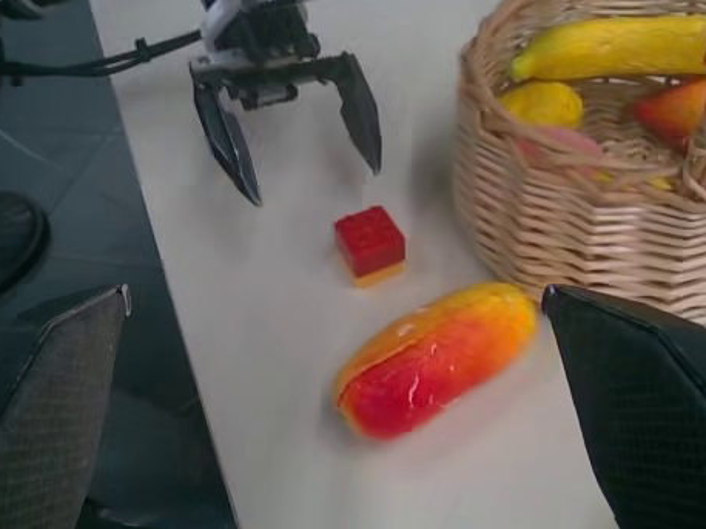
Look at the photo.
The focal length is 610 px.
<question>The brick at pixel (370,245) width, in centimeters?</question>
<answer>3.4 cm</answer>
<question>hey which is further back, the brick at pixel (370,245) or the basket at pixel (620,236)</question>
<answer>The brick</answer>
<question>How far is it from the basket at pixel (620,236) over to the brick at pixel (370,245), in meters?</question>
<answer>0.120 m</answer>
